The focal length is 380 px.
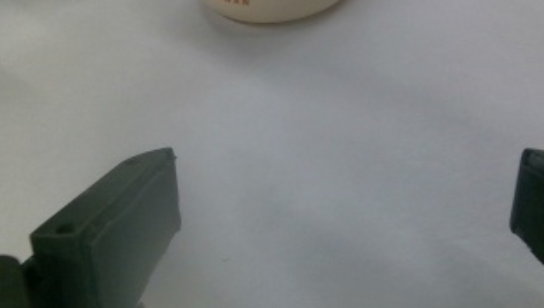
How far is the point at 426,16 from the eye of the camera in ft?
0.603

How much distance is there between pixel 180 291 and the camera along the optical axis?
5.09 inches

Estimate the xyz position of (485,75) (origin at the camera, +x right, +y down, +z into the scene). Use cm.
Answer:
(9.4, -3.4, 15.6)

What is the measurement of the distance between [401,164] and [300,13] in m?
0.095

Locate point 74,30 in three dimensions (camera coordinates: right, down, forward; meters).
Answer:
(-0.113, -0.072, 0.227)

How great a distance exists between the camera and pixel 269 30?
0.198 meters

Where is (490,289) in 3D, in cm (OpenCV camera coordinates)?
(6.7, 4.2, 11.1)

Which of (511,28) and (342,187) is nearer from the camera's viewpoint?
(342,187)

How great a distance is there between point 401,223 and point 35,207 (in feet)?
0.460

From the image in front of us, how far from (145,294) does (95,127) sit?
0.084m

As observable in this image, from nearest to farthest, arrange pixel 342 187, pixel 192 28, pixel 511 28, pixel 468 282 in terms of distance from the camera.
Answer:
pixel 468 282, pixel 342 187, pixel 511 28, pixel 192 28

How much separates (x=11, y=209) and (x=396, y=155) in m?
0.152

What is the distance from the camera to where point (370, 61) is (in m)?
0.173

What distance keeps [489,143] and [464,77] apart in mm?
36

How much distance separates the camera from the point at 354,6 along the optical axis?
198 mm

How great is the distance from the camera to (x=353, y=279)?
12.1cm

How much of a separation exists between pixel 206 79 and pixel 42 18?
0.129 meters

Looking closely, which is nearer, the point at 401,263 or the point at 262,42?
the point at 401,263

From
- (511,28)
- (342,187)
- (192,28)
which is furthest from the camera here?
(192,28)

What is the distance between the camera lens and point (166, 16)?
0.723 ft

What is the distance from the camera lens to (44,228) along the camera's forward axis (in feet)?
0.216

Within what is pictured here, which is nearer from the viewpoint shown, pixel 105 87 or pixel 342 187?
pixel 342 187

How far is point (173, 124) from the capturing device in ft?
0.562
